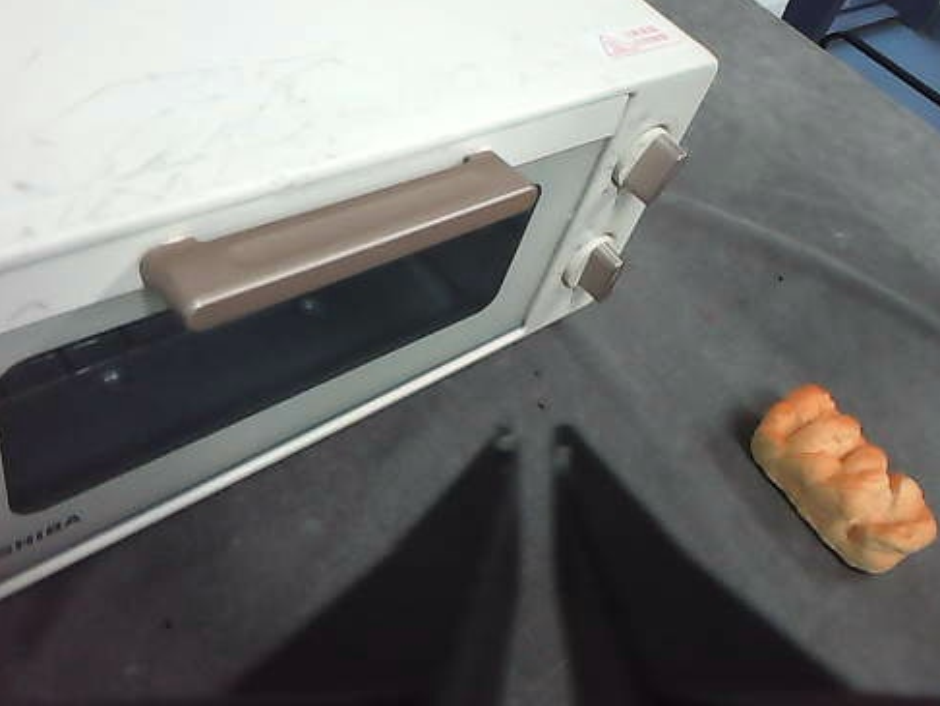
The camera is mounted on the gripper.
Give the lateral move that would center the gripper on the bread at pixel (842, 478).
6 inches right

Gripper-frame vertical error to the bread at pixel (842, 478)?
8 inches down

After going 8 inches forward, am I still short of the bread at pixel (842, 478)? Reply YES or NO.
YES

